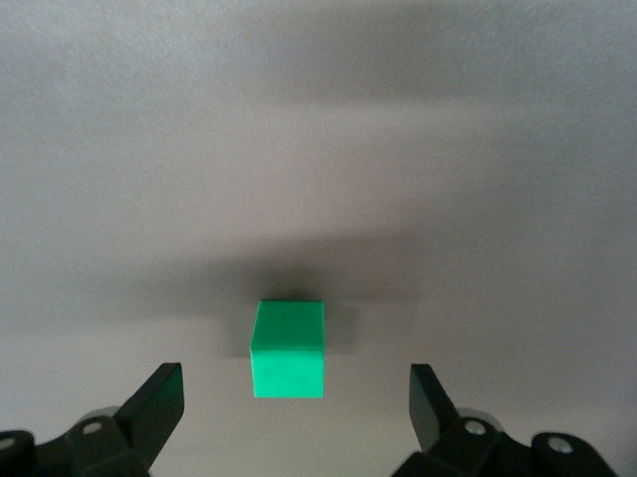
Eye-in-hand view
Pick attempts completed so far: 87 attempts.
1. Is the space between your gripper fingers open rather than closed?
Yes, it's open.
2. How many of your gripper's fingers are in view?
Two fingers
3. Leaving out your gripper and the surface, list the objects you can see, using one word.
Cube
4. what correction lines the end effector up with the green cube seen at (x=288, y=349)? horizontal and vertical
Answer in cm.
Left: 0.5 centimetres / up: 1.4 centimetres.
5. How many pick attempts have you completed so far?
87 attempts
